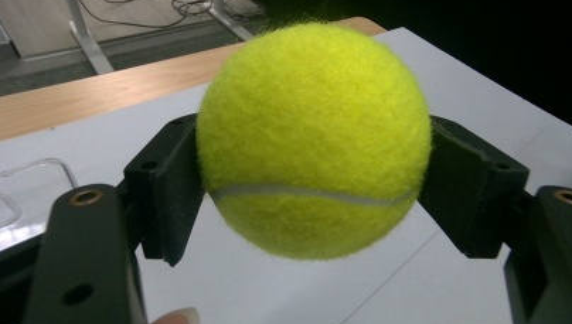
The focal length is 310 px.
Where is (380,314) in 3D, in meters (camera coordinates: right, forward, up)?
(0.070, 0.228, -0.114)

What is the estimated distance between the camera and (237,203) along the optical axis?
85mm

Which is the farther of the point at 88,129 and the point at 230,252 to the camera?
the point at 88,129

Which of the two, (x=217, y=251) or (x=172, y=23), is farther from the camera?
(x=172, y=23)

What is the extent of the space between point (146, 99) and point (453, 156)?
1.213 ft

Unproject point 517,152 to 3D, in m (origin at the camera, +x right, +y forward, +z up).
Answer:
(0.304, 0.398, 0.013)

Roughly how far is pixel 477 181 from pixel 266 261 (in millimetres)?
188

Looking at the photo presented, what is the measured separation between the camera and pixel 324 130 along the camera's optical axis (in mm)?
73

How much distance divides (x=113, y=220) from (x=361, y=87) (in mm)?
64

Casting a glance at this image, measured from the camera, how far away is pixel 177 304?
20.7 cm

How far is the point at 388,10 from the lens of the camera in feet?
4.270

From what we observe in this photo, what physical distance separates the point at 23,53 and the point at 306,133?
5.970 feet

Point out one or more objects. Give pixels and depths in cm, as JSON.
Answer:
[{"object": "tennis ball", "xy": [315, 136], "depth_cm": 7.3}]

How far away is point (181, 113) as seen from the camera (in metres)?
0.339

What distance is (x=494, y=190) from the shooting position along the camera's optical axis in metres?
0.077

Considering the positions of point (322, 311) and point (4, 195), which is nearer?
point (322, 311)

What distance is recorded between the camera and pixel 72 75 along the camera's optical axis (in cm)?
134.7

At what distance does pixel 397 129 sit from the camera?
0.256 ft
